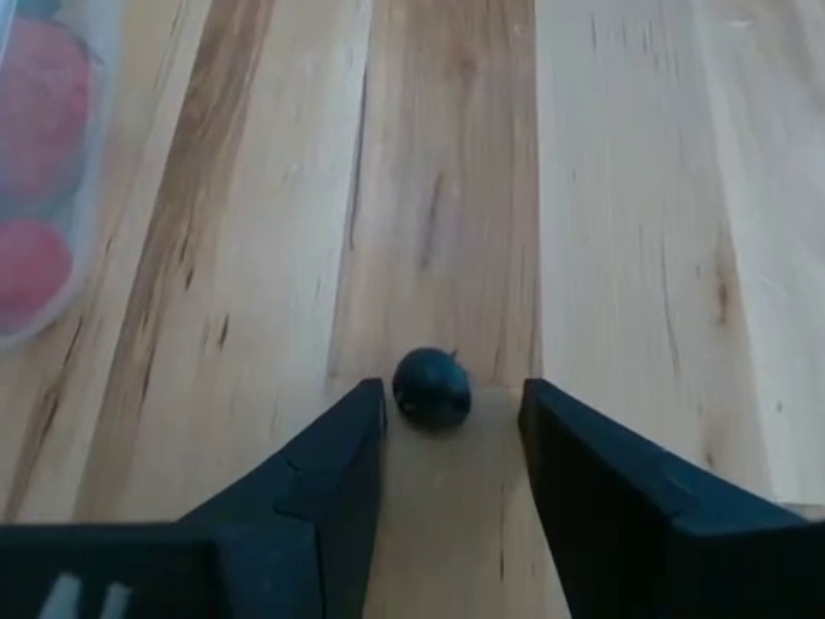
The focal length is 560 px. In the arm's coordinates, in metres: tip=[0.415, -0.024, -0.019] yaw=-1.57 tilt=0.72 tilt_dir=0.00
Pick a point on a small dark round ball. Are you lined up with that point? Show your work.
Small dark round ball: at (433, 387)
Where the gripper would land if lowered vertically: (460, 408)
Error right in the image ≈ -0.005 m
Error up in the image ≈ 0.003 m
Image right, in the arm's axes = (cos(yaw), sin(yaw)) = (cos(-1.57), sin(-1.57)) = (0.001, -1.000)
Image up, in the arm's axes = (-sin(yaw), cos(yaw)) = (1.000, 0.001)
Move = error right × image right + error up × image up = -0.005 × (0.001, -1.000) + 0.003 × (1.000, 0.001) = (0.003, 0.005) m
Target = tip + move = (0.415, -0.024) + (0.003, 0.005) = (0.418, -0.019) m
Length of the move = √(0.003² + 0.005²) = 0.006 m
Lined up (within 0.02 m)? 0.006 < 0.02, so yes
